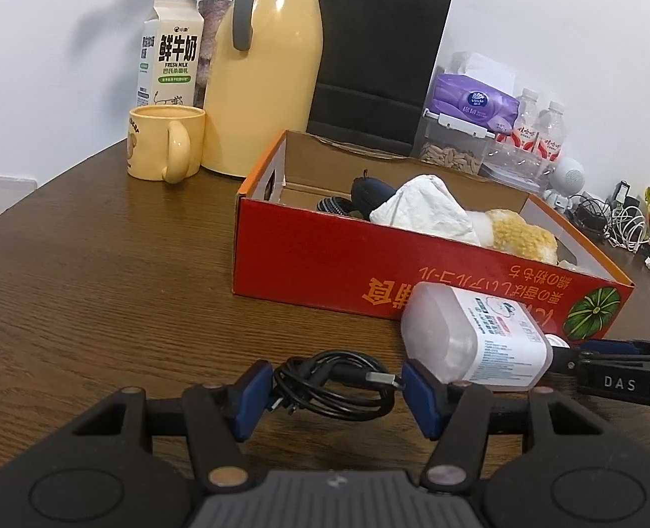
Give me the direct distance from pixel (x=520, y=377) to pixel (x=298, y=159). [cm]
33.1 centimetres
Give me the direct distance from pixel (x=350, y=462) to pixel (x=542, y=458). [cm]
11.8 centimetres
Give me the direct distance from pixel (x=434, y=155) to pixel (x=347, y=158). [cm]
20.3 centimetres
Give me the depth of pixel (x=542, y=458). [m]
0.056 metres
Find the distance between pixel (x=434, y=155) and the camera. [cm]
55.4 centimetres
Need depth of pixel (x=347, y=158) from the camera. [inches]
16.6 inches
